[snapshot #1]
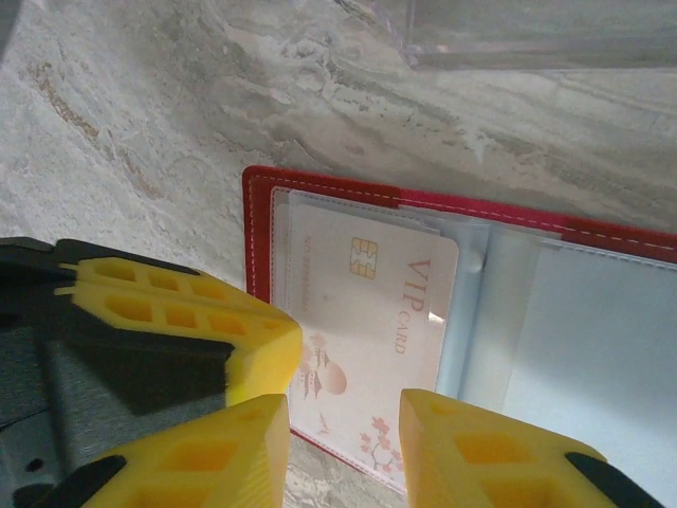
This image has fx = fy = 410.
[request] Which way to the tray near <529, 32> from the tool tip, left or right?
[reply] right
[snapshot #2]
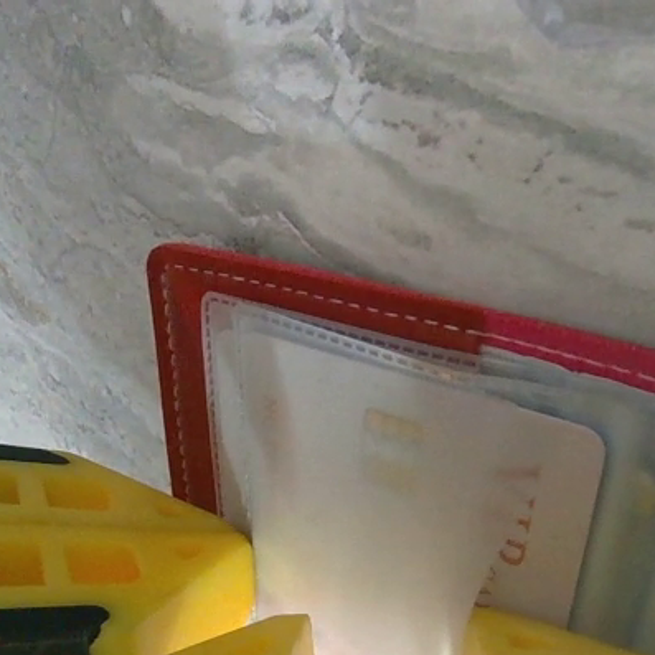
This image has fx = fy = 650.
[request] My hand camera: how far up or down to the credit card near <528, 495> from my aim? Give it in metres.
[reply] up 0.02 meters
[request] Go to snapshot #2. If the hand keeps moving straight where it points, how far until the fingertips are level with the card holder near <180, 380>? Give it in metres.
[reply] roughly 0.04 meters
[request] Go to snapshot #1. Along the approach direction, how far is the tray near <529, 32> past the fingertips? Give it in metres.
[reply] roughly 0.04 meters
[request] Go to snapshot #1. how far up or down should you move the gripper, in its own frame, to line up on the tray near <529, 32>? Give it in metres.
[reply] up 0.08 meters
